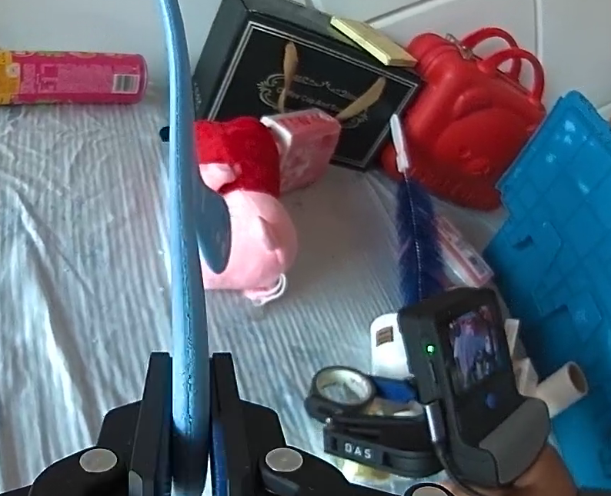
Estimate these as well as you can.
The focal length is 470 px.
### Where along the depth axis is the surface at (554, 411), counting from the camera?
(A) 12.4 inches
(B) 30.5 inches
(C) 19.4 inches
C

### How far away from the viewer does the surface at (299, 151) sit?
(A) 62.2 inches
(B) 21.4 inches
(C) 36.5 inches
B

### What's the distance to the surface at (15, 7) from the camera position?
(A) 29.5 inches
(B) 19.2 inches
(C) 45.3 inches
B

